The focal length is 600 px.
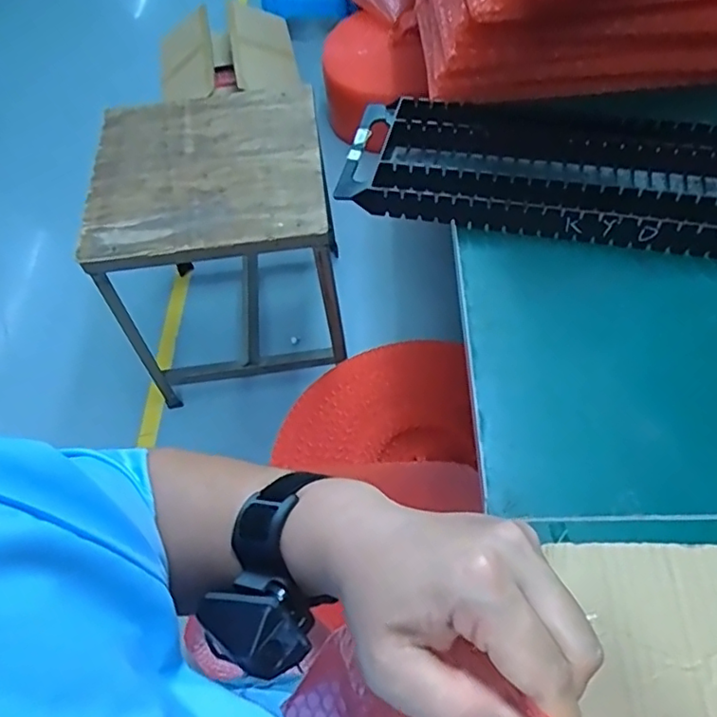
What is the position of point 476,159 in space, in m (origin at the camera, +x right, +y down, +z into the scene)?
(0.116, -0.194, 0.585)

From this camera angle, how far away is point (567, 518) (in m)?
0.389

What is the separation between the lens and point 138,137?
3.606ft

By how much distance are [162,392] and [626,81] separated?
3.410ft

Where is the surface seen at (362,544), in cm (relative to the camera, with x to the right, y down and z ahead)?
(0.2, 8.5, 27.2)

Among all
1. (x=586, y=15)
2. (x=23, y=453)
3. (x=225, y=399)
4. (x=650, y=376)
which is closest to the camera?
(x=23, y=453)

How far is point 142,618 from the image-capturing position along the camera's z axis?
25.3 centimetres

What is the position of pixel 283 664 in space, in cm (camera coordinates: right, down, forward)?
(-3.5, 14.2, 27.6)

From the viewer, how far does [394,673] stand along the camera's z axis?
0.230 meters

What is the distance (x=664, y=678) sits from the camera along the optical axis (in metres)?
0.329

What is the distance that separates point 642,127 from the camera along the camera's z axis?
55.4 cm

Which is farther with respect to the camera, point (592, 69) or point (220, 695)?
point (592, 69)

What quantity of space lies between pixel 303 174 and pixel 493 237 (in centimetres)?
54.6

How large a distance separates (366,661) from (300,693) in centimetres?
16.8

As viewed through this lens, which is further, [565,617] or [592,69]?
[592,69]

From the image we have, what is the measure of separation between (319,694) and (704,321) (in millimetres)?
391

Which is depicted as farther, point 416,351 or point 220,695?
point 416,351

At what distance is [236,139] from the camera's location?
3.550 ft

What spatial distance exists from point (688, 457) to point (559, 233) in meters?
0.215

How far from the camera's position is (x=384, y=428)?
1042mm

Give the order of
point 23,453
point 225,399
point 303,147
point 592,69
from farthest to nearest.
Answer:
point 225,399, point 303,147, point 592,69, point 23,453

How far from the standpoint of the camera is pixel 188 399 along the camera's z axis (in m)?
1.303

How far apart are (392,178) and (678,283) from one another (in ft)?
0.849
